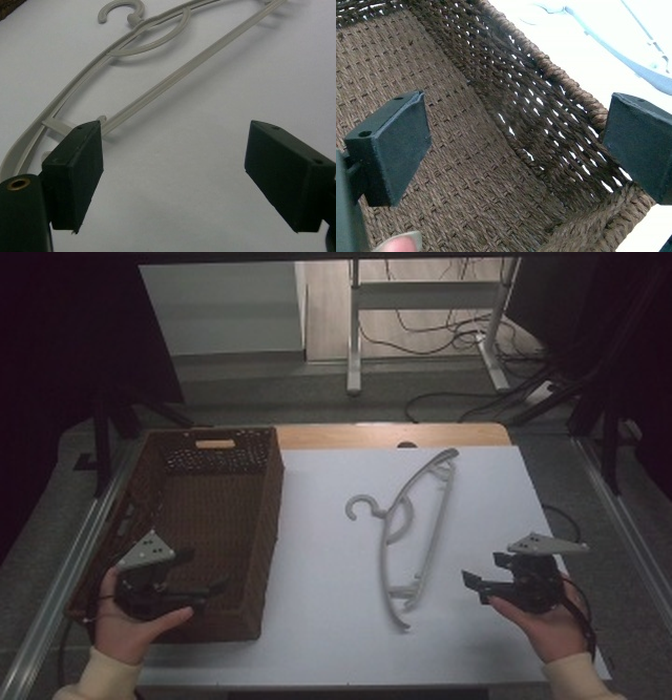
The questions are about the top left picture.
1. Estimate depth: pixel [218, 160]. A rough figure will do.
20cm
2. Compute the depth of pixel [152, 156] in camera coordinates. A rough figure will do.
20cm
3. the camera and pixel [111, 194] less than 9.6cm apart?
no
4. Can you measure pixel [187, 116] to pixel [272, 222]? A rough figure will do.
11cm
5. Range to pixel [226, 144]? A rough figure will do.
21cm
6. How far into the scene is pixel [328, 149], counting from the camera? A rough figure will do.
20cm
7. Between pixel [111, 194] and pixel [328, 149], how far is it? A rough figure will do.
19cm
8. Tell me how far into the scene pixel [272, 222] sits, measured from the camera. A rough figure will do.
18cm
